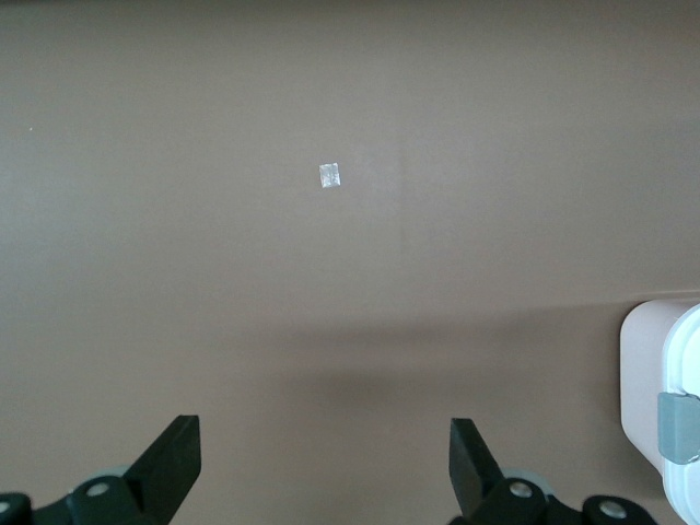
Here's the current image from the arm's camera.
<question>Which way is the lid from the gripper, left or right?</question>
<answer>Relative to the gripper, the lid is on the right.</answer>
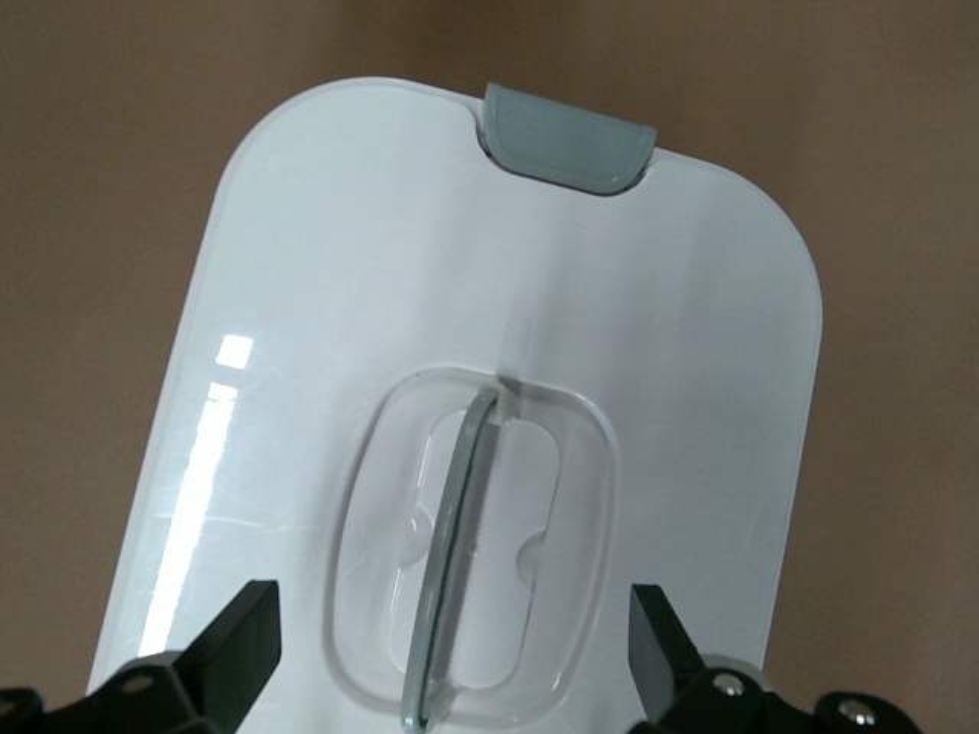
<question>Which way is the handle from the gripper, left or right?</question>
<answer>Relative to the gripper, the handle is on the left.</answer>
